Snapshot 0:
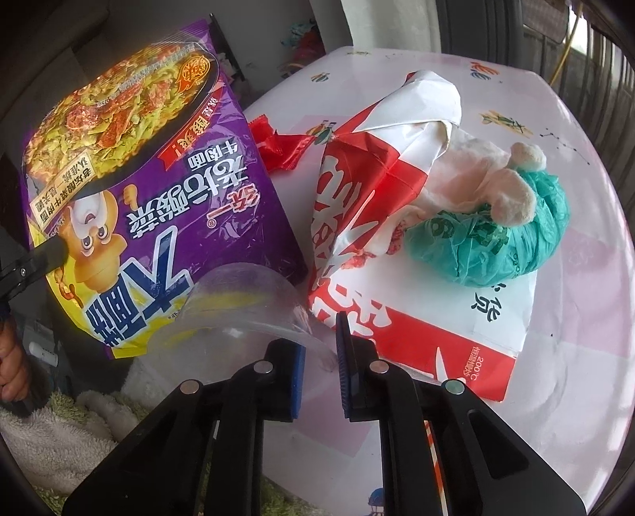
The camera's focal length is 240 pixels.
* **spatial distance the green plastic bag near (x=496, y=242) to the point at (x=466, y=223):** 1.6 cm.
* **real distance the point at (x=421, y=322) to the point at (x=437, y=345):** 1.6 cm.
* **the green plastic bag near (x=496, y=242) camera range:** 8.5 cm.
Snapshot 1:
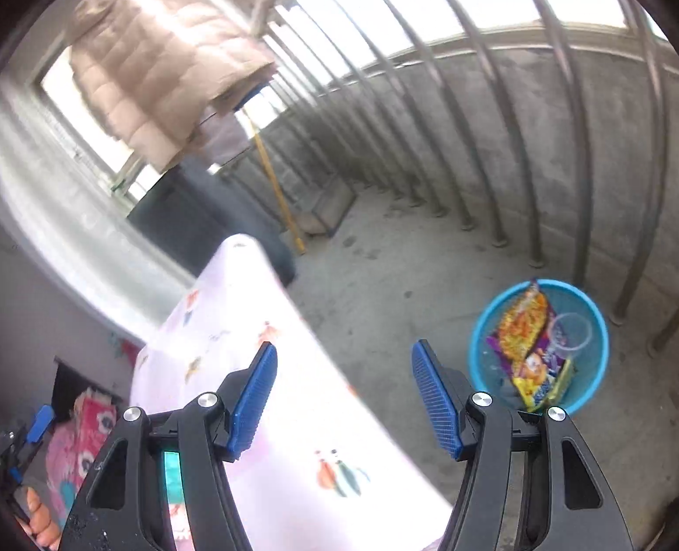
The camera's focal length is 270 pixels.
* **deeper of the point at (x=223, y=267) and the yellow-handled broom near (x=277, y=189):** The yellow-handled broom near (x=277, y=189).
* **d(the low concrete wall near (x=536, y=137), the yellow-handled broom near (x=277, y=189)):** 118.6 cm.
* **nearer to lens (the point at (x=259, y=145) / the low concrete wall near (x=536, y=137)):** The low concrete wall near (x=536, y=137).
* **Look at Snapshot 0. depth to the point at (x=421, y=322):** 12.5 cm.
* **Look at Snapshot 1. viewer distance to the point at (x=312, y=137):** 146.1 cm.
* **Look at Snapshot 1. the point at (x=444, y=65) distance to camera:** 45.1 cm.
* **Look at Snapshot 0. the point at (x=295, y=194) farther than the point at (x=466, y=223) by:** 11.0 cm.
